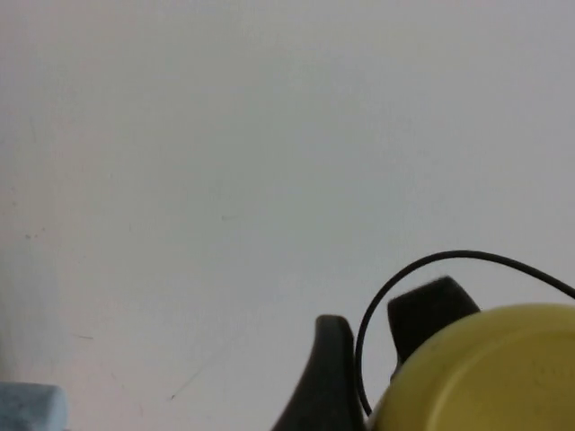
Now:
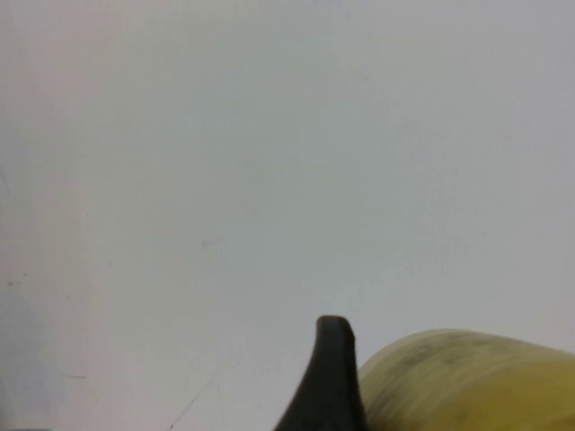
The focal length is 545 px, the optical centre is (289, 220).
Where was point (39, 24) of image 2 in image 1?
out of view
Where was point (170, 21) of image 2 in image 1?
out of view
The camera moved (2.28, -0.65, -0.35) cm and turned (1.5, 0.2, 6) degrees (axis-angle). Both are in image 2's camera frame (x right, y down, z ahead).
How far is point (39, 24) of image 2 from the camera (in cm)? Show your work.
Same point in image 1: out of view, so can't triangulate
Depth by eye ≈ 55.3 cm
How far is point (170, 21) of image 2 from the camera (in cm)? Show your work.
Same point in image 1: out of view, so can't triangulate
Depth by eye ≈ 52.8 cm
